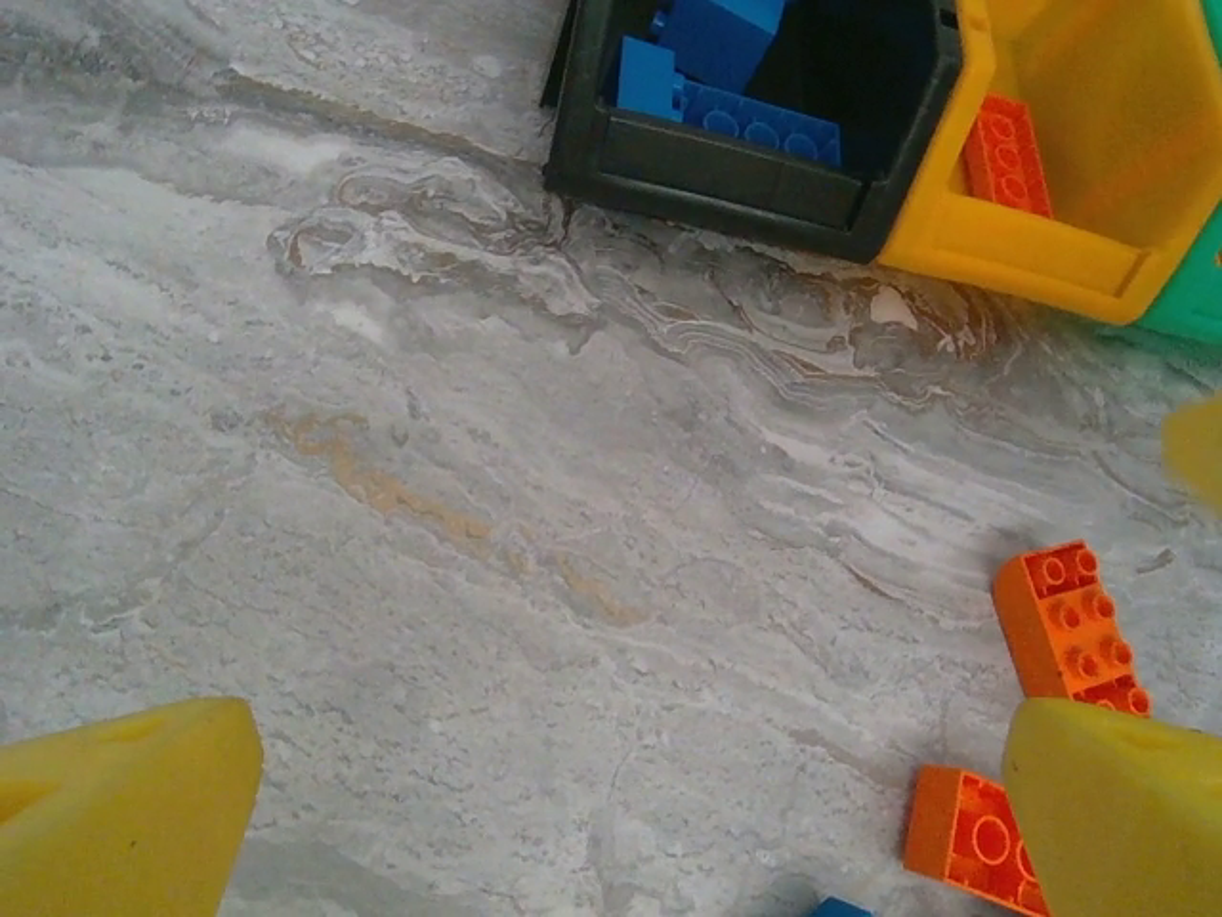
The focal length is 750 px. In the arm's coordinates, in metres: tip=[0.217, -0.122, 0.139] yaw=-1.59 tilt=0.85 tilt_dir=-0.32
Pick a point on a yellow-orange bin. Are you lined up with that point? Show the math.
Yellow-orange bin: pixel (1117, 77)
Going straight down, the gripper lands at: (484, 738)
Gap right in the image ≈ 0.237 m
Gap up in the image ≈ 0.256 m
Image right, in the arm's axes = (cos(yaw), sin(yaw)) = (cos(-1.59), sin(-1.59)) = (-0.019, -1.000)
Image up, in the arm's axes = (-sin(yaw), cos(yaw)) = (1.000, -0.019)
Move = gap right × image right + gap up × image up = 0.237 × (-0.019, -1.000) + 0.256 × (1.000, -0.019) = (0.251, -0.242) m
New position = tip + move = (0.217, -0.122) + (0.251, -0.242) = (0.468, -0.364) m
Length of the move = √(0.251² + (-0.242)²) = 0.349 m
Lined up (within 0.02 m)? 0.349 ≥ 0.02, so no
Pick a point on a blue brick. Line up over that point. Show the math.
Blue brick: pixel (718, 39)
Going straight down, the gripper lands at: (484, 738)
Gap right in the image ≈ 0.067 m
Gap up in the image ≈ 0.244 m
Image right, in the arm's axes = (cos(yaw), sin(yaw)) = (cos(-1.59), sin(-1.59)) = (-0.019, -1.000)
Image up, in the arm's axes = (-sin(yaw), cos(yaw)) = (1.000, -0.019)
Move = gap right × image right + gap up × image up = 0.067 × (-0.019, -1.000) + 0.244 × (1.000, -0.019) = (0.243, -0.072) m
New position = tip + move = (0.217, -0.122) + (0.243, -0.072) = (0.460, -0.194) m
Length of the move = √(0.243² + (-0.072)²) = 0.253 m
Already lined up (within 0.02 m)? 0.253 ≥ 0.02, so no
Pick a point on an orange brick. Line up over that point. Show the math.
Orange brick: pixel (1054, 606)
Going straight down, the gripper lands at: (484, 738)
Gap right in the image ≈ 0.187 m
Gap up in the image ≈ 0.041 m
Image right, in the arm's axes = (cos(yaw), sin(yaw)) = (cos(-1.59), sin(-1.59)) = (-0.019, -1.000)
Image up, in the arm's axes = (-sin(yaw), cos(yaw)) = (1.000, -0.019)
Move = gap right × image right + gap up × image up = 0.187 × (-0.019, -1.000) + 0.041 × (1.000, -0.019) = (0.037, -0.188) m
New position = tip + move = (0.217, -0.122) + (0.037, -0.188) = (0.254, -0.310) m
Length of the move = √(0.037² + (-0.188)²) = 0.192 m
Already lined up (within 0.02 m)? 0.192 ≥ 0.02, so no
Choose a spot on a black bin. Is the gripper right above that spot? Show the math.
Black bin: pixel (863, 65)
Going straight down, the gripper lands at: (484, 738)
Gap right in the image ≈ 0.115 m
Gap up in the image ≈ 0.227 m
Image right, in the arm's axes = (cos(yaw), sin(yaw)) = (cos(-1.59), sin(-1.59)) = (-0.019, -1.000)
Image up, in the arm's axes = (-sin(yaw), cos(yaw)) = (1.000, -0.019)
Move = gap right × image right + gap up × image up = 0.115 × (-0.019, -1.000) + 0.227 × (1.000, -0.019) = (0.225, -0.119) m
New position = tip + move = (0.217, -0.122) + (0.225, -0.119) = (0.442, -0.241) m
Length of the move = √(0.225² + (-0.119)²) = 0.255 m
Lined up (within 0.02 m)? 0.255 ≥ 0.02, so no
